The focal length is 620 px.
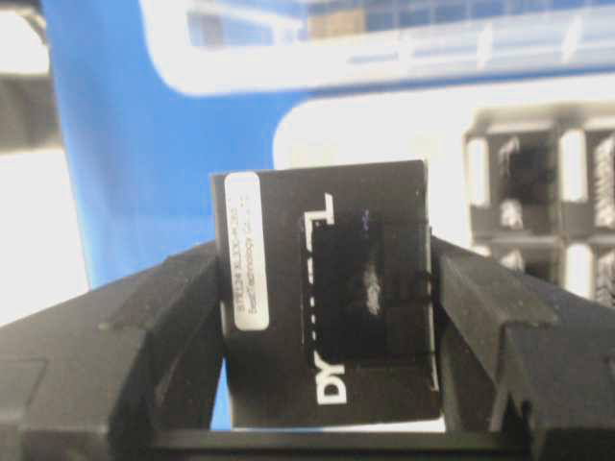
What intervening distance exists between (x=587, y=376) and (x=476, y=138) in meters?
0.306

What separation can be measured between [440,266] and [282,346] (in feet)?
0.124

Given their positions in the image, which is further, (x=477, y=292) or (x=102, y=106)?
(x=102, y=106)

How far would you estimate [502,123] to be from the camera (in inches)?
14.42

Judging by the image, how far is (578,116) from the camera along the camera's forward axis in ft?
1.149

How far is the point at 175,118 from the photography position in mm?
453

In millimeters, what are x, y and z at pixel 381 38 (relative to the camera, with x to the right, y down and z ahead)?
(31, -80, 250)

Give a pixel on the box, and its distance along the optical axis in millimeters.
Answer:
(327, 297), 133 millimeters

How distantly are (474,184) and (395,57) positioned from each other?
15.1 cm

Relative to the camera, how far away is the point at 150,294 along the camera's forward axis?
0.107 m

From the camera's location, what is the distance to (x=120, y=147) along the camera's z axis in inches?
18.67

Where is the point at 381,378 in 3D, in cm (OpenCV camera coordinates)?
(1.7, 3.0, 13.3)

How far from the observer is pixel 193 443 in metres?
0.082

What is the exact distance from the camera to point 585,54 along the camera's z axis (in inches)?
8.74

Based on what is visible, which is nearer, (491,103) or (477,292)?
(477,292)

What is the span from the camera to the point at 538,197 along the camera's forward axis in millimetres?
362

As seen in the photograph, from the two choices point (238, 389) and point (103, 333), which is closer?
point (103, 333)

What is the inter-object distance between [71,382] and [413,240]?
0.076 metres
